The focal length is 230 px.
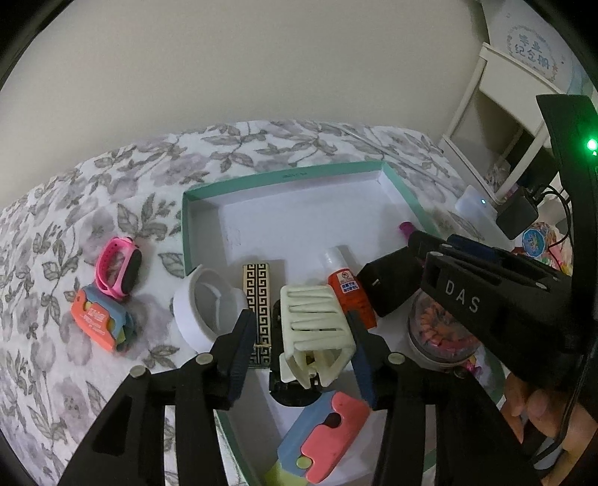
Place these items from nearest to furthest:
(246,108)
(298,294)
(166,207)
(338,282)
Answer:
(298,294), (338,282), (166,207), (246,108)

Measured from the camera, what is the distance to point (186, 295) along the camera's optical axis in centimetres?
12.5

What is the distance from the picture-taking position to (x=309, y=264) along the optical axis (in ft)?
0.66

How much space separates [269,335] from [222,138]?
0.28 metres

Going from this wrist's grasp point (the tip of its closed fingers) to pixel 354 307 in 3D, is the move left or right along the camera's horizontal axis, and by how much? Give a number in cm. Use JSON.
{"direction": "right", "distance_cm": 4.2}

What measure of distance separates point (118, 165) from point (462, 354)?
469 mm

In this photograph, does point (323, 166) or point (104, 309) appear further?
point (323, 166)

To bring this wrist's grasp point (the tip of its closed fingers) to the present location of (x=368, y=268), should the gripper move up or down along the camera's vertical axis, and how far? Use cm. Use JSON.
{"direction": "up", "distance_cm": 2.6}

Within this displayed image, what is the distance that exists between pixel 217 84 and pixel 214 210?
8.91 inches

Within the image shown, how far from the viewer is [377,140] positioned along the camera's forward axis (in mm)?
335

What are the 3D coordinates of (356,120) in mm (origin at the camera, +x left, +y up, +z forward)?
(-110, 254, 366)

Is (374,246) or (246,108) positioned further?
(246,108)

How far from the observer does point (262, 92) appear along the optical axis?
296mm

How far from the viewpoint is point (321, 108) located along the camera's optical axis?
338mm

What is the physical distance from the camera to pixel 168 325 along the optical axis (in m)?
0.16

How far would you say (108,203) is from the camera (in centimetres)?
21.7

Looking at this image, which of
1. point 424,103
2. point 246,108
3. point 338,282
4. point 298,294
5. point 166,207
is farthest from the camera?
point 424,103

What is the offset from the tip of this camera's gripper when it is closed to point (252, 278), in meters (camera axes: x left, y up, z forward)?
(0.034, 0.018, 0.042)

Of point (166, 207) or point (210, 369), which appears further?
point (166, 207)

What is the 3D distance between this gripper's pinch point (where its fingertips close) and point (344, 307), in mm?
49

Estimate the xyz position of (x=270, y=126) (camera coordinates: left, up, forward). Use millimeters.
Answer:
(43, 201, 312)

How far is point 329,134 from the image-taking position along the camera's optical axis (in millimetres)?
320

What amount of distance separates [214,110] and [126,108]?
15.9cm

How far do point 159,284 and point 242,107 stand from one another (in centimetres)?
29.9

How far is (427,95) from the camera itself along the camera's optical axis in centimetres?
32.6

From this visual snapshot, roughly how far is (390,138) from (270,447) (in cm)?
45.5

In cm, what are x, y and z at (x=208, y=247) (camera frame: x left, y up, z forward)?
(8.2, 0.9, 20.0)
